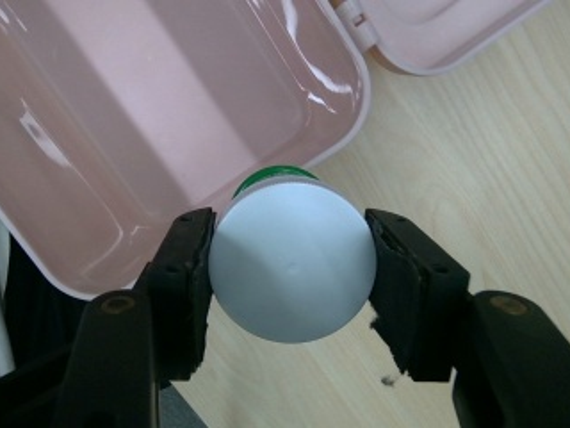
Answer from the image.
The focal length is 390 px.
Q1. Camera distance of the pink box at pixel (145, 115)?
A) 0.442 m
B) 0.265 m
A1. B) 0.265 m

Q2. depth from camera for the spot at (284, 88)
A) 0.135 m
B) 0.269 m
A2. B) 0.269 m

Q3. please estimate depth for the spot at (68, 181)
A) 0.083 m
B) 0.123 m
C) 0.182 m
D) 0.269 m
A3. D) 0.269 m

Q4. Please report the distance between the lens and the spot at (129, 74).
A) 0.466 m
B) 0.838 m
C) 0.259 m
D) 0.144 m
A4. C) 0.259 m

